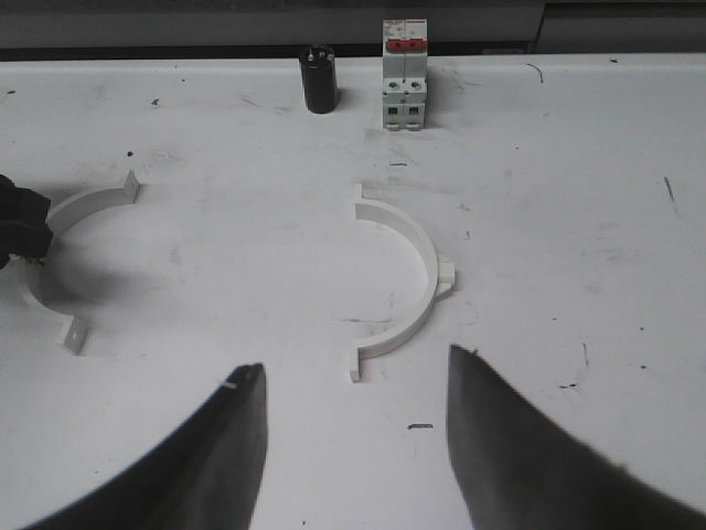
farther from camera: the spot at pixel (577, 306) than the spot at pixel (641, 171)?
No
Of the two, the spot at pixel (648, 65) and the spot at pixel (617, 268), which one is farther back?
The spot at pixel (648, 65)
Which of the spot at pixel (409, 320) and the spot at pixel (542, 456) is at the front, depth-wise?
The spot at pixel (542, 456)
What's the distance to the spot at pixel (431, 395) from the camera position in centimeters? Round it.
35 cm
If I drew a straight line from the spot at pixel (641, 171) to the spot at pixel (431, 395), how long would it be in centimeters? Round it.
25 cm
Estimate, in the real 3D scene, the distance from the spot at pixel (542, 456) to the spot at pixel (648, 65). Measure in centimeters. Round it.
52 cm
